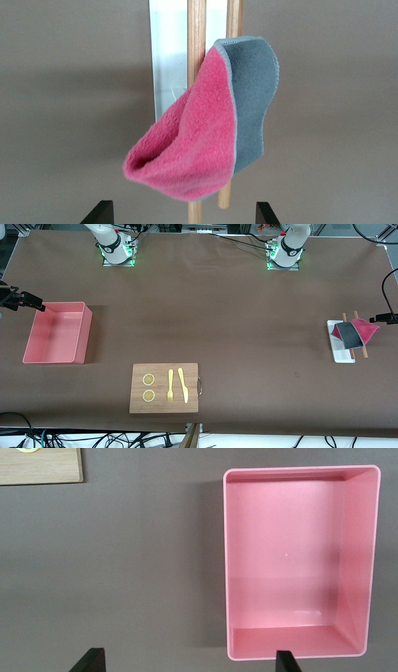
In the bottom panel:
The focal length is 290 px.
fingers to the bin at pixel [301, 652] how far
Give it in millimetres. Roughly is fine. ~405 mm.
